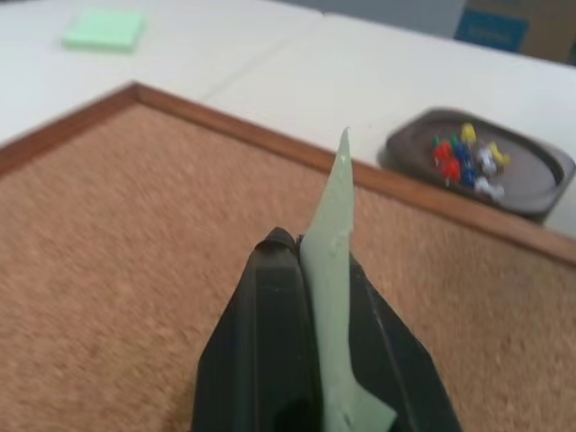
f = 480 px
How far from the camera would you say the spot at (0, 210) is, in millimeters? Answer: 184 mm or so.
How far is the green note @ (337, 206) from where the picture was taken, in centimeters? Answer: 7.9 cm, roughly.
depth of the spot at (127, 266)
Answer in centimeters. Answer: The depth is 17.0 cm.
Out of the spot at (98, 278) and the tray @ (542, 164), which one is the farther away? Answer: The tray @ (542, 164), I'd say.
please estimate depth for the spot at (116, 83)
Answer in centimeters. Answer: Approximately 30.7 cm.
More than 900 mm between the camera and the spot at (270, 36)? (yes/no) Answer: no
